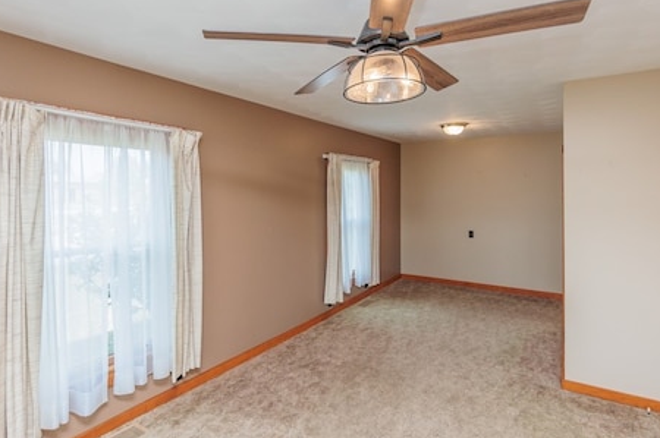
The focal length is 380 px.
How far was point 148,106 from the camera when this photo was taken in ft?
8.68

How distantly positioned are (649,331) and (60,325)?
3.89 meters

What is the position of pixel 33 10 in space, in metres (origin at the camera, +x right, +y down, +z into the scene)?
(-1.41, -0.99, 1.71)

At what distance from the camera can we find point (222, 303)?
3.31m

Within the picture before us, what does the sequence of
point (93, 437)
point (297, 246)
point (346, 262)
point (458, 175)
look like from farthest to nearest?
point (458, 175) > point (346, 262) > point (297, 246) > point (93, 437)

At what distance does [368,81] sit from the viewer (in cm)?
145

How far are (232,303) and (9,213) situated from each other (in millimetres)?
1868

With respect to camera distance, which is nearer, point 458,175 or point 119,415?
point 119,415

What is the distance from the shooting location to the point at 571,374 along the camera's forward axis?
3099 millimetres

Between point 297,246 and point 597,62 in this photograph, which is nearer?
point 597,62

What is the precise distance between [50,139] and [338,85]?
198 centimetres

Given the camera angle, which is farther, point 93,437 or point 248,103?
point 248,103

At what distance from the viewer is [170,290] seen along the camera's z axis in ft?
9.18

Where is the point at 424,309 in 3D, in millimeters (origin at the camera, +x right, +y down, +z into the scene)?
(1239, 1184, 5125)

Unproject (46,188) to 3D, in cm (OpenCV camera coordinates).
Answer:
(-159, -18, 208)

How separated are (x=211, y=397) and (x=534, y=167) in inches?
204

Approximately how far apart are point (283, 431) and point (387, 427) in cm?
69

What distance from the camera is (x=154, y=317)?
2.70m

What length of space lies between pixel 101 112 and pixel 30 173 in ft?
2.03

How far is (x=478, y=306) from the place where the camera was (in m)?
5.24

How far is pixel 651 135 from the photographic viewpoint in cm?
274

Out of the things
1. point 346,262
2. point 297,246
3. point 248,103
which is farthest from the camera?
point 346,262

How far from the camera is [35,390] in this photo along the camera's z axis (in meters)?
2.06
